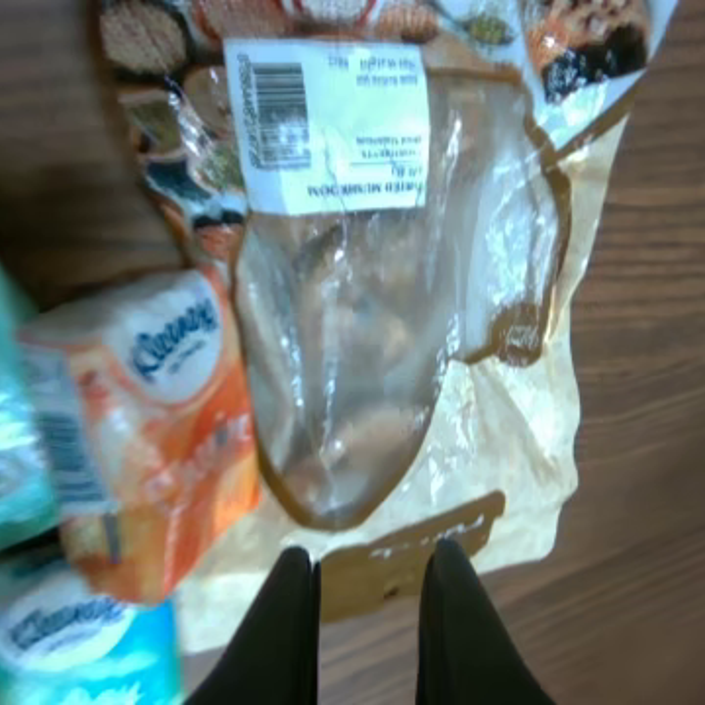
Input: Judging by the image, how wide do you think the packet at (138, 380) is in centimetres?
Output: About 5.0 cm.
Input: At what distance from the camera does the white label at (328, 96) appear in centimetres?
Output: About 14.9 cm.
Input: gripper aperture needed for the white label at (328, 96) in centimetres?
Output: About 4.8 cm.
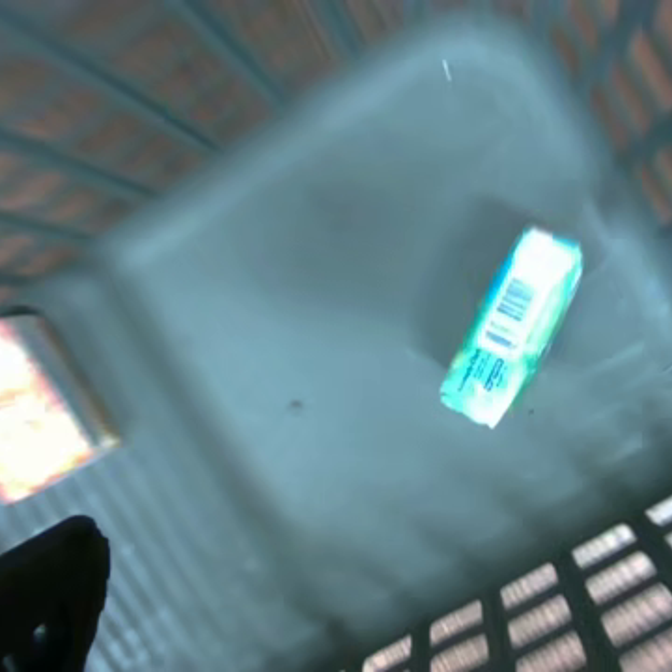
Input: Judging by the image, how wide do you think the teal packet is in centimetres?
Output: About 2.9 cm.
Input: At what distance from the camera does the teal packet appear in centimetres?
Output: About 22.6 cm.
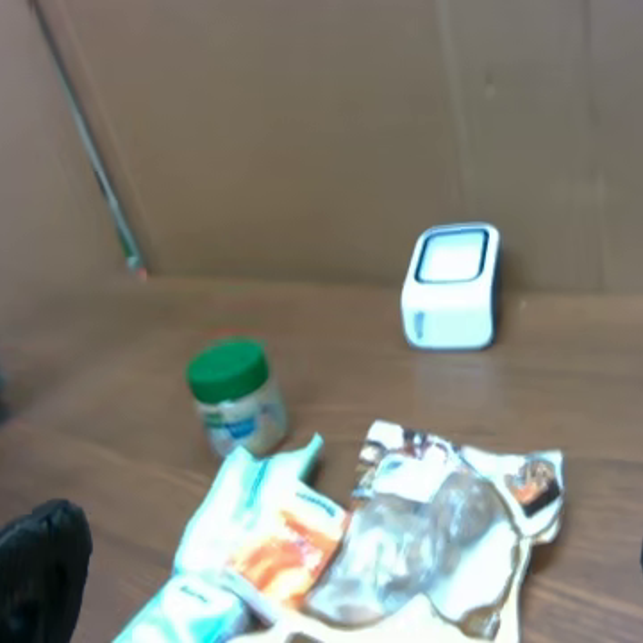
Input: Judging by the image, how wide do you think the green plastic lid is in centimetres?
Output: About 6.3 cm.
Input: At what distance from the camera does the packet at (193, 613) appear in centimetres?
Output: About 32.6 cm.
